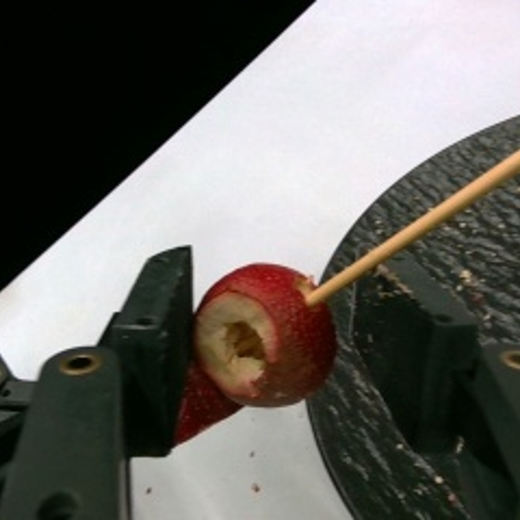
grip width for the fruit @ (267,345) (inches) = 1.1
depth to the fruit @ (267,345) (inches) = 3.4
